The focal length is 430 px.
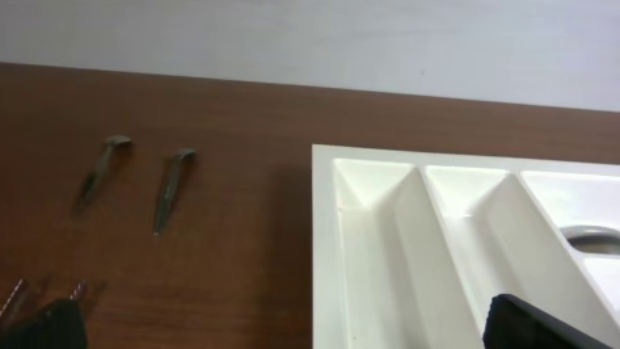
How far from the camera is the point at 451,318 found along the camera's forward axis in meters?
0.27

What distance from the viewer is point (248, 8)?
22.26 inches

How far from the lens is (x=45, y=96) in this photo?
0.53 meters

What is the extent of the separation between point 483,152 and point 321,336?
1.169ft

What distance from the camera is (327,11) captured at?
565 mm

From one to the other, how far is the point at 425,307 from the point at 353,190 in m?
0.12

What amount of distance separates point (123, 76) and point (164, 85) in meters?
0.07

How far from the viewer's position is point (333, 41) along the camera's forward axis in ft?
1.92

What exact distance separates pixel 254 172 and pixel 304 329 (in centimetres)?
18.6

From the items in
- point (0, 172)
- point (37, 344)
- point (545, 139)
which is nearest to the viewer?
point (37, 344)

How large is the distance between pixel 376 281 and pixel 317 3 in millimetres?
390

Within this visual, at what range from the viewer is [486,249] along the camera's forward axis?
359mm

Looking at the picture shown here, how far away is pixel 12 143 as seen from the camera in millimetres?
432

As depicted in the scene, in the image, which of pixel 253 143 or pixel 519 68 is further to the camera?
pixel 519 68

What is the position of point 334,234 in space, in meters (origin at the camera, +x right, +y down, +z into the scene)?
(0.016, 0.039, 0.278)

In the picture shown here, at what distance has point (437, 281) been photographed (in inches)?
11.43

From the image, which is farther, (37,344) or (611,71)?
(611,71)

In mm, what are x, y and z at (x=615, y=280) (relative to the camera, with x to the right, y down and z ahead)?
(208, 72, 299)

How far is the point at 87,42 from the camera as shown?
23.38 inches

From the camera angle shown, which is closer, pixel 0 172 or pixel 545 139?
pixel 0 172

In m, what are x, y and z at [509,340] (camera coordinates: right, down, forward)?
(0.041, 0.034, 0.089)

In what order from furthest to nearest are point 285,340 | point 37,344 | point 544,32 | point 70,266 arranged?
point 544,32 > point 70,266 > point 285,340 > point 37,344

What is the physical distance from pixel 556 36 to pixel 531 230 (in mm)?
368
